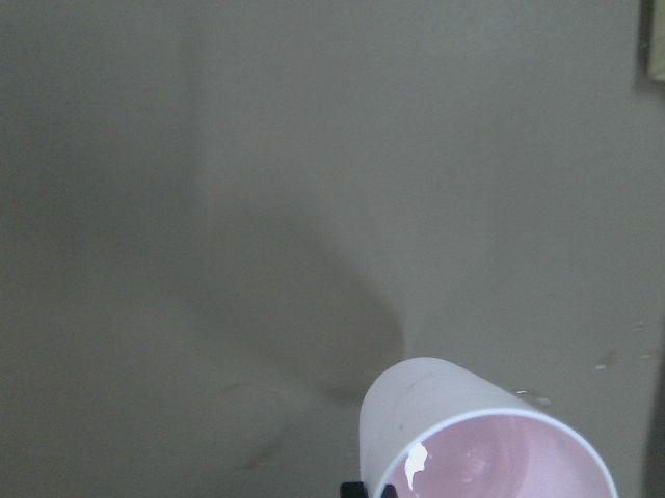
**Question:** Give the depth of point 245,321 relative to the camera. Reply in plain English.
**Answer:** The distance between the lens and point 245,321 is 23.2 cm.

**Question:** Give the depth of point 48,376 relative to the camera. Reply in plain English.
**Answer:** The distance between the lens and point 48,376 is 21.8 cm.

**Question:** Give the depth of point 181,83 relative to the camera. Reply in plain English.
**Answer:** The distance between the lens and point 181,83 is 21.9 cm.

**Question:** Give the depth of point 28,33 relative to the camera. Reply in plain English.
**Answer:** The distance between the lens and point 28,33 is 20.7 cm.

**Question:** Give the depth of point 193,430 relative to the camera. Reply in plain English.
**Answer:** The distance between the lens and point 193,430 is 23.1 cm.

